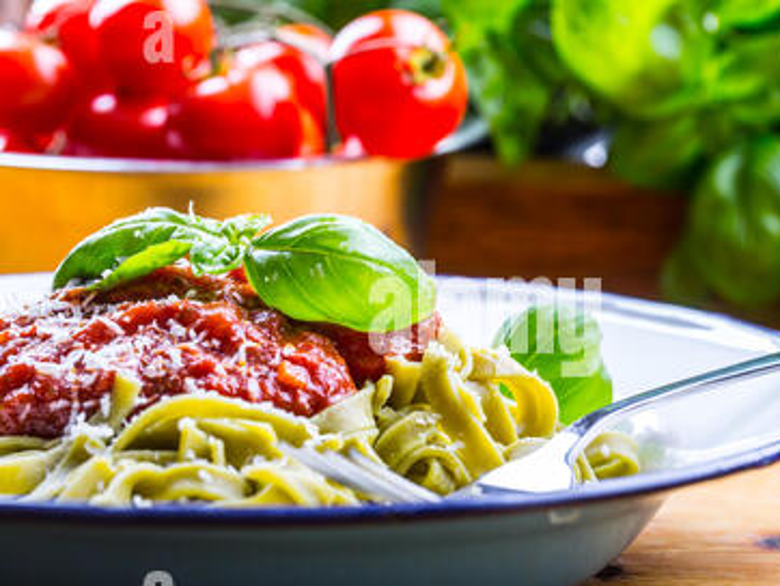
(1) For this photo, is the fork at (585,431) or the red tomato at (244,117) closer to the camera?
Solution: the fork
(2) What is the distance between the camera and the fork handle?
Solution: 24.3in
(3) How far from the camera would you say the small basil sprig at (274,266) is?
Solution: 23.1in
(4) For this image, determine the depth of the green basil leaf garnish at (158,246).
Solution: 23.2in
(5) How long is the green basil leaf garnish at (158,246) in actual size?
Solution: 2.4in
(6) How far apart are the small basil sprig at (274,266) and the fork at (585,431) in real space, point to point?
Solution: 3.7in
